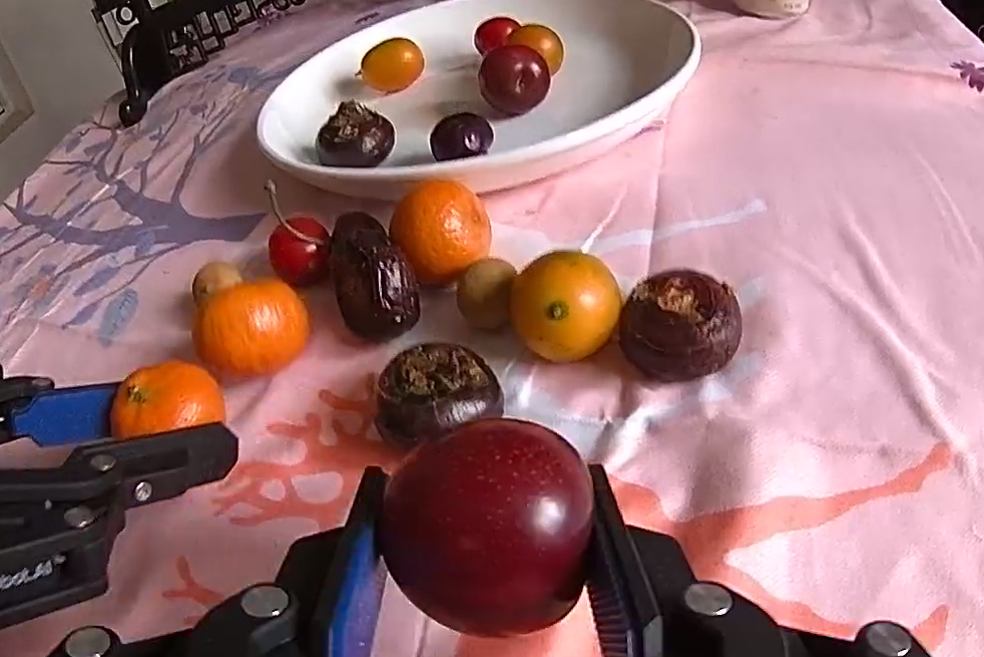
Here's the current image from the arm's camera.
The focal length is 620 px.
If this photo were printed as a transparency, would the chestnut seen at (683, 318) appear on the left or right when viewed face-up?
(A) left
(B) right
B

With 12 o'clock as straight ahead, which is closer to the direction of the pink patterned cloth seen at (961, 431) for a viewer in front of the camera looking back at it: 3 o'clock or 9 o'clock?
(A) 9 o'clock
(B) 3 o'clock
A

